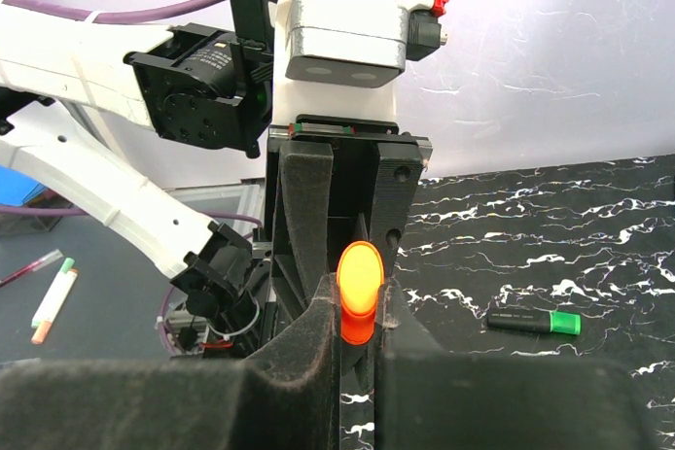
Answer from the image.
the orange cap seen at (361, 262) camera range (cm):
13
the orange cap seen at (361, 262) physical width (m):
0.01
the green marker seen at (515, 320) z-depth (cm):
51
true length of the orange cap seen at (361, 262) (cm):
3
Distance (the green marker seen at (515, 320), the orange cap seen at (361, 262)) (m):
0.42
